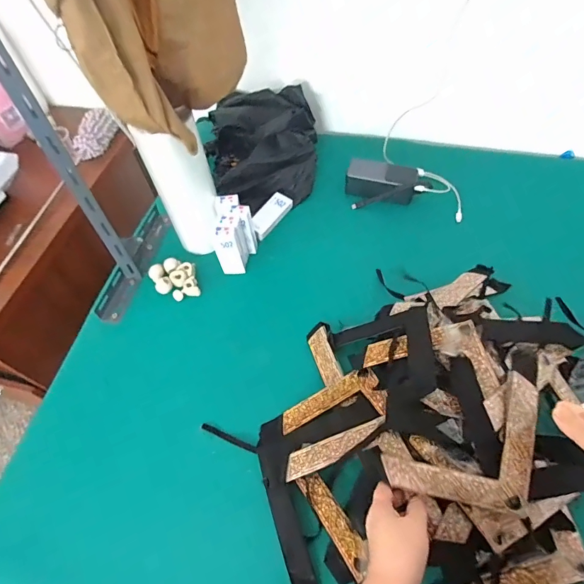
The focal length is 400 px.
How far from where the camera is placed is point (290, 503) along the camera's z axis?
1.634ft

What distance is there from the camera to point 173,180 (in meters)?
0.62

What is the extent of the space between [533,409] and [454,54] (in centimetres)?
82.2

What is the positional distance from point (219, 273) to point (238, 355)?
0.15 metres

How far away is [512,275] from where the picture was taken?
0.94 m

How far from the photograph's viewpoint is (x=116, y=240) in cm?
64.1

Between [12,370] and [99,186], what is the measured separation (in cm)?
42.9

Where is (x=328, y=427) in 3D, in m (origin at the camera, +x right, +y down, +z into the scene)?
(0.050, 0.184, 0.546)

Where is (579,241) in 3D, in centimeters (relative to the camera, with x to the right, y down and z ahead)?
(59.5, -10.5, 84.5)

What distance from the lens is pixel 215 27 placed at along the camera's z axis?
1.432 feet

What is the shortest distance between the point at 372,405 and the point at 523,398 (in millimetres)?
175

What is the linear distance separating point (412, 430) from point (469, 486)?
3.26 inches

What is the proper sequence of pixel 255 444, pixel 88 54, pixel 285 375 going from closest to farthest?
pixel 88 54 → pixel 255 444 → pixel 285 375

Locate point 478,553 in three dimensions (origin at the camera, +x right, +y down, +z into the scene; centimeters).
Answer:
(20.8, 29.3, 45.0)

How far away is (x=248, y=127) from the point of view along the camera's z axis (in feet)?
2.47

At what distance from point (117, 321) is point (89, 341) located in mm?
53

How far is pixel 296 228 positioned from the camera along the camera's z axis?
75.8 cm

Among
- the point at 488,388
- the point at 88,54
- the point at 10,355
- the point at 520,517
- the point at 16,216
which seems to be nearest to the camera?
the point at 88,54

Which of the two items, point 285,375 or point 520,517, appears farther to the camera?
point 285,375

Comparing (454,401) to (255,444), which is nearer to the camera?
(454,401)

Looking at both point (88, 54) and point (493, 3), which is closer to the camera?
point (88, 54)

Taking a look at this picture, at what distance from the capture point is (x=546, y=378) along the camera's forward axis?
50.3 cm

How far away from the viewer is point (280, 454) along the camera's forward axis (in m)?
0.53
